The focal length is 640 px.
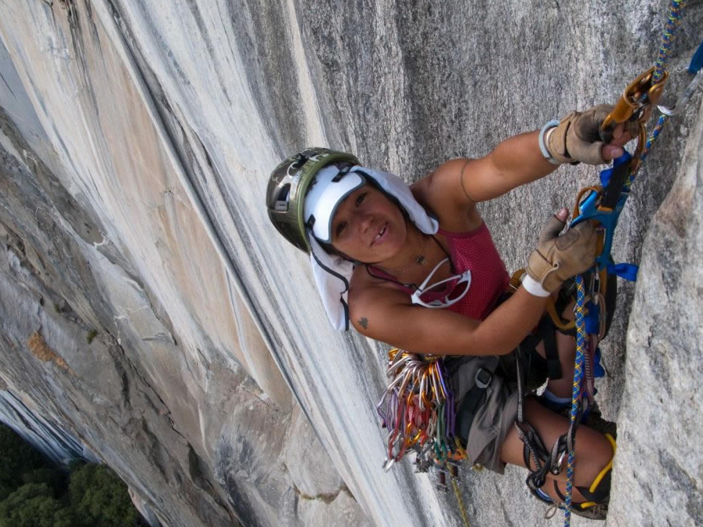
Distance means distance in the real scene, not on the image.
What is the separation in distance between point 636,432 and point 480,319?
1.57 feet

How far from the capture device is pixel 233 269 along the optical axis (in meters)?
3.94

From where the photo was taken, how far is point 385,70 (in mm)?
2061

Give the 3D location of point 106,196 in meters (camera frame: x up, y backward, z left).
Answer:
(0.49, -4.62, 1.77)

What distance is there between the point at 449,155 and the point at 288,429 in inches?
160

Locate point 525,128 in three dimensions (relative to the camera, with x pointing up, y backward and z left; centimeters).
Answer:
(38, -181, -49)

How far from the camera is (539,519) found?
7.71 ft

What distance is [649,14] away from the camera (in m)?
1.34

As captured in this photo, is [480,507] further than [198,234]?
No

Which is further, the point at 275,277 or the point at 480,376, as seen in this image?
the point at 275,277

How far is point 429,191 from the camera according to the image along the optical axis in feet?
5.20

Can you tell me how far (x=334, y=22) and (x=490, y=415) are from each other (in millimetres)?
1308

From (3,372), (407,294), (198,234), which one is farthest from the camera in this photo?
(3,372)

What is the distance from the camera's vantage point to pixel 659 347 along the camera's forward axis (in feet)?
3.90

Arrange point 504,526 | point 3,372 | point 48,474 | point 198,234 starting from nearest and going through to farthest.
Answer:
point 504,526, point 198,234, point 3,372, point 48,474

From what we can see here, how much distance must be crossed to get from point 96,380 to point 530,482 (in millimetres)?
6493

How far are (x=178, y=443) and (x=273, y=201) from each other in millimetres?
6581

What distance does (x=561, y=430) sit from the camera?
5.42 ft

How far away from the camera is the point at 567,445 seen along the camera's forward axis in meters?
1.56

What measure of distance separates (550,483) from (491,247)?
2.17ft

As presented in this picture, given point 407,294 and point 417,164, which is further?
point 417,164

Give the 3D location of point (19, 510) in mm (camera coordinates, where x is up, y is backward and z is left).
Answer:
(-3835, -9976, 5150)

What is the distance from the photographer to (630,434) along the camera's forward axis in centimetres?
135
